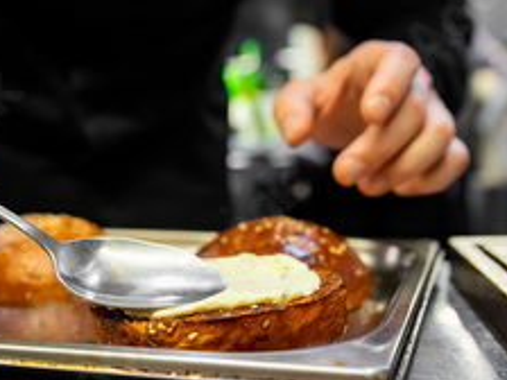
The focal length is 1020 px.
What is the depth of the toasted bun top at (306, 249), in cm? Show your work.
Edges: (216, 235), (372, 292)
True span ≈ 7.7 cm
Span in the image = √((372 - 216)² + (292 - 235)²) = 166 px
Distance = focal length × true span / span in the image = 1020 × 7.7 / 166 = 47.3 cm
